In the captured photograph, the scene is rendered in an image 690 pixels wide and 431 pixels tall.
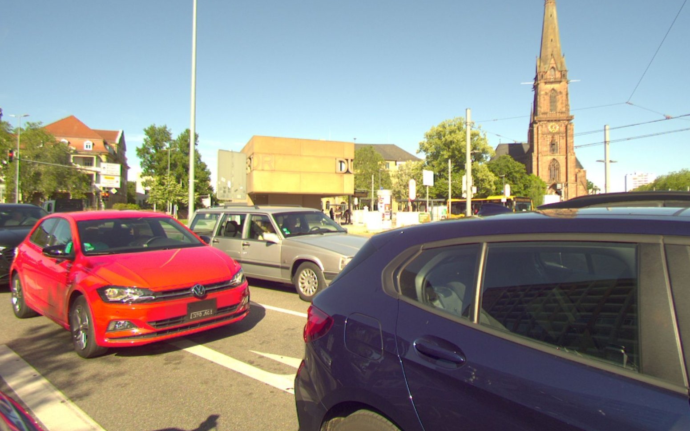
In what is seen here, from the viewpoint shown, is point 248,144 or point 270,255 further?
point 248,144

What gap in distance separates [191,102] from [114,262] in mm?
13114

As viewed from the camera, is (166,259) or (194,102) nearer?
(166,259)

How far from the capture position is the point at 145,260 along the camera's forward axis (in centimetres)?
480

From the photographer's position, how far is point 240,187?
15476mm

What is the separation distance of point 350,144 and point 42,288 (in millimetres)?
36287

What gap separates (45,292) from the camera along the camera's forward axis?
5.31 metres

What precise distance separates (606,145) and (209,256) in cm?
3091

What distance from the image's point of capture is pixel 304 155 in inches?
1546

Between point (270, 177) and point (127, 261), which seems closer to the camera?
point (127, 261)

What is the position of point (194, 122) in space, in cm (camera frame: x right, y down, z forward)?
(-554, -338, 1668)

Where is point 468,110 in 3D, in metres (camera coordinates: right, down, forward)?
(7.12, -5.88, 24.92)

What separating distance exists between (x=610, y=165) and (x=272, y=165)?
2591cm

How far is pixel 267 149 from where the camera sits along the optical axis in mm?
38243

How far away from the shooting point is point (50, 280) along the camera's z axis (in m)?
5.08

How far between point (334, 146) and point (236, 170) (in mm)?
25415

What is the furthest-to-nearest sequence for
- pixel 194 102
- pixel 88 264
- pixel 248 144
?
pixel 248 144, pixel 194 102, pixel 88 264

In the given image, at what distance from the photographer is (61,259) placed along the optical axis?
508 cm

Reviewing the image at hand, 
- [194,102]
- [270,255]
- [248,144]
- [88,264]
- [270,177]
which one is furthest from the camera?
[248,144]

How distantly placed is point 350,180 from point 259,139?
884 cm

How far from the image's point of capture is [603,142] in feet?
95.0

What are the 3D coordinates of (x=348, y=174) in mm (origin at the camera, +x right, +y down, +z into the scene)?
(323, -3767, 40966)

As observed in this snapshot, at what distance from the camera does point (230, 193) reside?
14.8m
